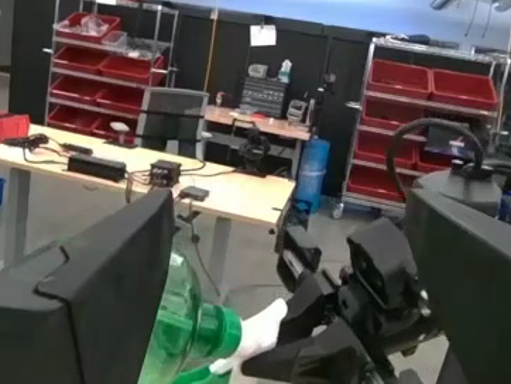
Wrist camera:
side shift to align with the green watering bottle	left: 4.2 cm
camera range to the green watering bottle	25.6 cm
